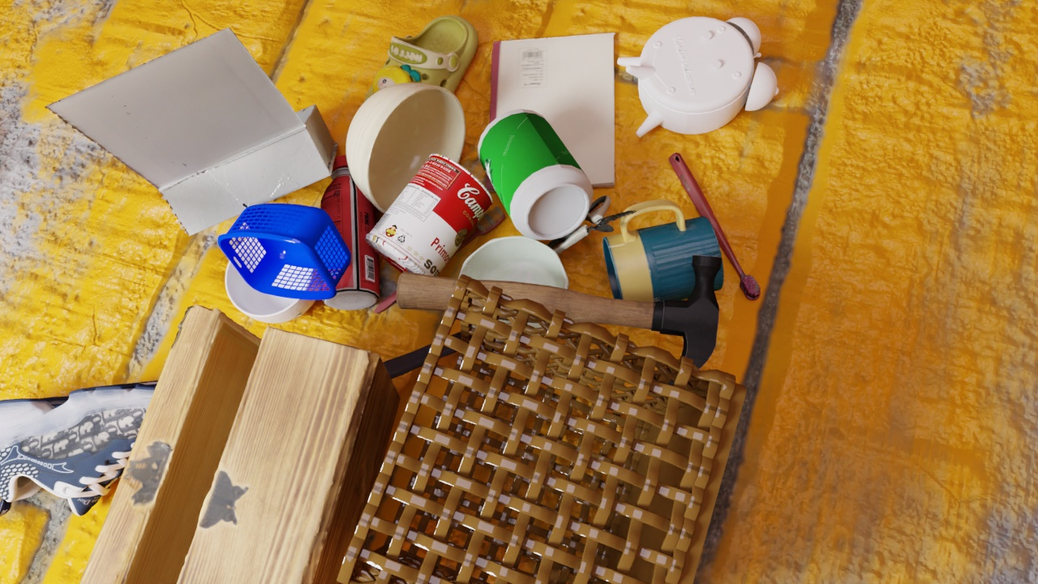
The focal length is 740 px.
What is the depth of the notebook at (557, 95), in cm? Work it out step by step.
Edges: (593, 34), (594, 187)
True size across the line of sight ≈ 18.2 cm
Size in the image = √((594 - 593)² + (187 - 34)²) = 153 px
Depth = focal length · true size / size in the image = 740 · 18.2 / 153 = 88.0 cm
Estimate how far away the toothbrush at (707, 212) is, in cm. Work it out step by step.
Edges: (673, 153), (757, 298)
True size across the line of sight ≈ 18.1 cm
Size in the image = √((757 - 673)² + (298 - 153)²) = 168 px
Depth = focal length · true size / size in the image = 740 · 18.1 / 168 = 79.7 cm
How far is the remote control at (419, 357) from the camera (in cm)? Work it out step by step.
Edges: (388, 373), (452, 349)
True size across the line of sight ≈ 7.1 cm
Size in the image = √((452 - 388)² + (373 - 349)²) = 68 px
Depth = focal length · true size / size in the image = 740 · 7.1 / 68 = 77.3 cm
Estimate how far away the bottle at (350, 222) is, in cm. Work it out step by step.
Edges: (344, 155), (349, 310)
True size across the line of sight ≈ 17.5 cm
Size in the image = √((349 - 344)² + (310 - 155)²) = 155 px
Depth = focal length · true size / size in the image = 740 · 17.5 / 155 = 83.5 cm
